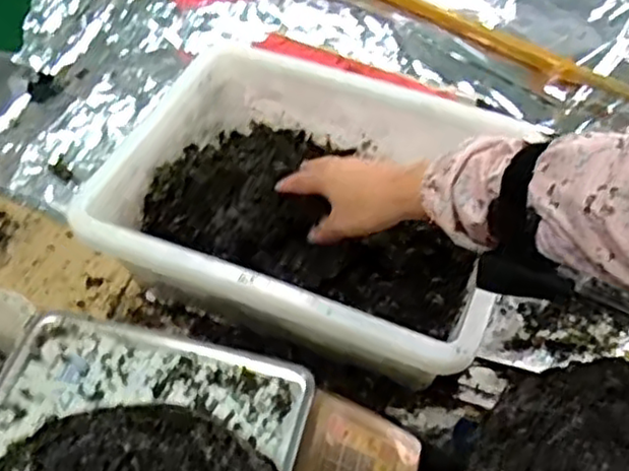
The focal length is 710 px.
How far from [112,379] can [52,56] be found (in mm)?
602

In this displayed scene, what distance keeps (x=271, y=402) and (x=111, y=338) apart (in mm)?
140

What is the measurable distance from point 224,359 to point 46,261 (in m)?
0.277

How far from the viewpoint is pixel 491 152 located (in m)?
0.489

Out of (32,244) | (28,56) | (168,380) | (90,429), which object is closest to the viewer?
(90,429)

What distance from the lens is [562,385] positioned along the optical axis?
0.490m

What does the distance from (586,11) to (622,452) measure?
2.290 ft

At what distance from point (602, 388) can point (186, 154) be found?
1.511 feet

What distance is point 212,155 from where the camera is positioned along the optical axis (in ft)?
2.419

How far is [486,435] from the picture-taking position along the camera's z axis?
472mm

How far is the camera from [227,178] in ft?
2.271

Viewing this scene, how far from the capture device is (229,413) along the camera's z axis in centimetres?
52.7

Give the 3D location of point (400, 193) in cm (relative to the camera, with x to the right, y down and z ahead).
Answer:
(6.7, -3.3, 55.2)

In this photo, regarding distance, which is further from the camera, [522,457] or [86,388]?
[86,388]

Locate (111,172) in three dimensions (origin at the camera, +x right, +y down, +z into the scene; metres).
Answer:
(-0.184, -0.058, 0.650)

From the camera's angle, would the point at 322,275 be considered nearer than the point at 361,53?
Yes

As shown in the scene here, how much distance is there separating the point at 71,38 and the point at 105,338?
58.0 centimetres

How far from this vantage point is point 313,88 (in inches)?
29.01

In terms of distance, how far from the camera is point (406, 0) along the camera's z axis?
3.144 feet

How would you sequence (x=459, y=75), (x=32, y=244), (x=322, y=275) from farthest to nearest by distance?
(x=459, y=75)
(x=32, y=244)
(x=322, y=275)

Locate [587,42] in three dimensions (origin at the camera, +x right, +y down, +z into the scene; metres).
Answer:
(0.362, -0.256, 0.934)

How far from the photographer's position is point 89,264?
72.8cm

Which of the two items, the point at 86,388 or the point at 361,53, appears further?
the point at 361,53
